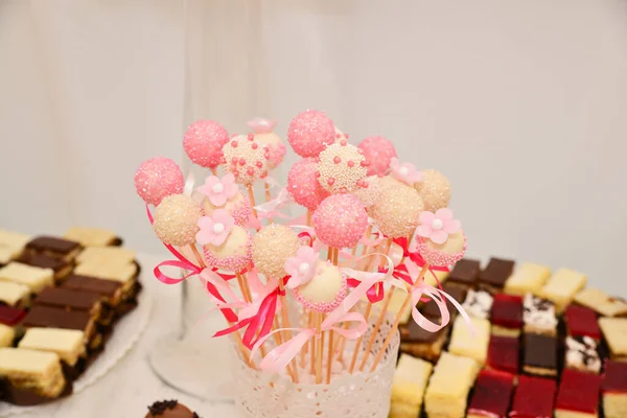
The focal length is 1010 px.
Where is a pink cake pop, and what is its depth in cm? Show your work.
Location: (440, 237)
Edges: (432, 212), (449, 264)
Size in the image = √((449 - 432)² + (264 - 212)²) = 55 px
Actual size ≈ 3.7 cm
Depth = focal length · actual size / size in the image = 1010 · 3.7 / 55 = 67.9 cm
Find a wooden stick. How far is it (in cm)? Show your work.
Location: (398, 319)
Edges: (370, 372), (427, 262)
Size in the image = √((427 - 370)² + (372 - 262)²) = 124 px
Actual size ≈ 8.8 cm
Depth = focal length · actual size / size in the image = 1010 · 8.8 / 124 = 71.7 cm
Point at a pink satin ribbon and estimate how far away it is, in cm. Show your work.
Location: (304, 337)
Edges: (251, 357), (363, 317)
Size in the image = √((363 - 251)² + (357 - 317)²) = 119 px
Actual size ≈ 8.0 cm
Depth = focal length · actual size / size in the image = 1010 · 8.0 / 119 = 67.9 cm
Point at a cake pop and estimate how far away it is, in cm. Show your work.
Location: (224, 241)
Edges: (207, 216), (241, 270)
Size in the image = √((241 - 207)² + (270 - 216)²) = 64 px
Actual size ≈ 4.2 cm
Depth = focal length · actual size / size in the image = 1010 · 4.2 / 64 = 66.3 cm
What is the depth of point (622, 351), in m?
0.959
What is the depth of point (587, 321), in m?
1.004
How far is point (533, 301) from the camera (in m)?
1.040
